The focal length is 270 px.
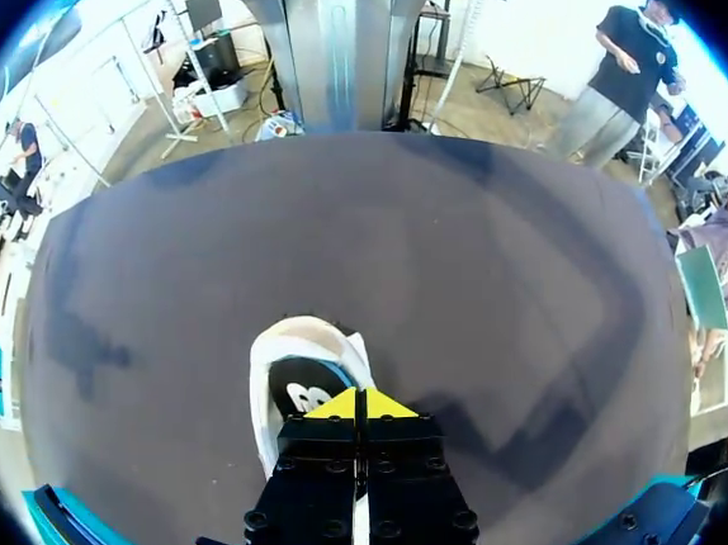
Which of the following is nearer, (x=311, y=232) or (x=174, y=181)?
(x=311, y=232)

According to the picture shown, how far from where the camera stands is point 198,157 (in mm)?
352

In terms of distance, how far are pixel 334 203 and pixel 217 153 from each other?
230 millimetres

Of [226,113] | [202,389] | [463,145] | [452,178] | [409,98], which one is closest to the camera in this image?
[202,389]

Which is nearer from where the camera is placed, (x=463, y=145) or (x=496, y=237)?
(x=496, y=237)

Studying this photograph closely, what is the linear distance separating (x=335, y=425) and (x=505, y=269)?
0.271 m

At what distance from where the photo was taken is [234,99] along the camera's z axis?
1513 mm

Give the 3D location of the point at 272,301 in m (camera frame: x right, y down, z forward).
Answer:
(-0.094, 0.029, 0.262)

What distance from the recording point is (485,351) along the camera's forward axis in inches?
9.63

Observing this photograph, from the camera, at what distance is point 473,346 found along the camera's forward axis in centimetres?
24.7

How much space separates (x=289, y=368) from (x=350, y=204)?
216mm

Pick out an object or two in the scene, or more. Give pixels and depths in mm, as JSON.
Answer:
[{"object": "sneaker", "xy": [291, 363], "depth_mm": 139}]

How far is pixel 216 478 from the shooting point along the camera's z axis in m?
0.185

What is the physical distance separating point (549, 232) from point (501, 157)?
0.464ft

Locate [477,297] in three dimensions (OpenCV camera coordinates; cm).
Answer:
(12.1, 2.5, 26.7)

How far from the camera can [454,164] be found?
0.343 metres

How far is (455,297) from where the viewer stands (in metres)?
0.267

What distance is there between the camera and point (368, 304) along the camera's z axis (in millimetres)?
262
